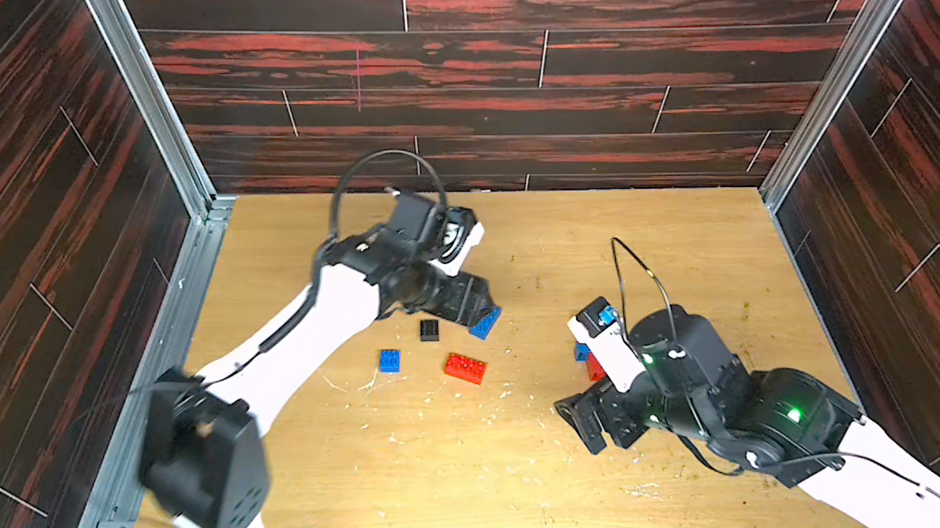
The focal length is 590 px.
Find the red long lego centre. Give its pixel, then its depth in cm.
(459, 366), 96.7 cm
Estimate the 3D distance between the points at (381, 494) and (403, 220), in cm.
45.3
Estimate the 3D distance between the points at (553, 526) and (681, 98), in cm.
74.4
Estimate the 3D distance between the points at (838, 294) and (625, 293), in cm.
68.1
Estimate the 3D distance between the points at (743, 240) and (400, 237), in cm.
82.0
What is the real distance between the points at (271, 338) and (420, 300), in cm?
23.9
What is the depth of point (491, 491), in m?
0.868
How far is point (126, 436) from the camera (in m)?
0.963
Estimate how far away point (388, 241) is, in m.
0.671
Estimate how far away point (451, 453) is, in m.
0.905
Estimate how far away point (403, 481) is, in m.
0.874
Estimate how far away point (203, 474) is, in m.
0.458
